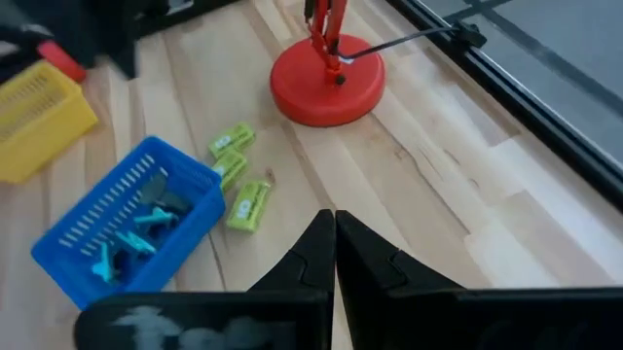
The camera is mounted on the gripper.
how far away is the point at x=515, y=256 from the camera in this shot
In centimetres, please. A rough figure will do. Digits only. 28
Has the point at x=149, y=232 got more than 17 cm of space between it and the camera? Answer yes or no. Yes.
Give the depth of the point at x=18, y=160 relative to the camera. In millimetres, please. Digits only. 395
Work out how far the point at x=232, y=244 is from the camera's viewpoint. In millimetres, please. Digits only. 322
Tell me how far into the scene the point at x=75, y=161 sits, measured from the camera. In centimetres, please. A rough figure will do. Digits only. 41
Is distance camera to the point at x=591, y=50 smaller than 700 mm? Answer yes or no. No.
